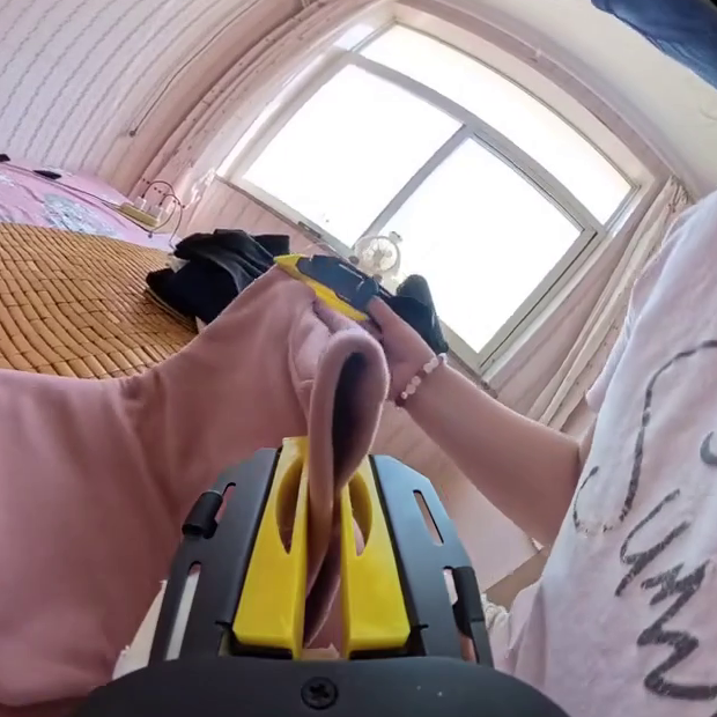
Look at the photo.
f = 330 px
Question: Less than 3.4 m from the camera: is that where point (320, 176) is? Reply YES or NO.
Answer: YES.

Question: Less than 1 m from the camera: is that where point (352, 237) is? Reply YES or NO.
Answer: NO.

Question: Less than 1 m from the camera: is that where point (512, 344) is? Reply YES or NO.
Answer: NO.

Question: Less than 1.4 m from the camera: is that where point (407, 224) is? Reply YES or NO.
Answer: NO.

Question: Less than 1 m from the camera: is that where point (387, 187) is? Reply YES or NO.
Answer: NO.

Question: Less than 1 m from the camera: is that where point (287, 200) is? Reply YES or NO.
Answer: NO.

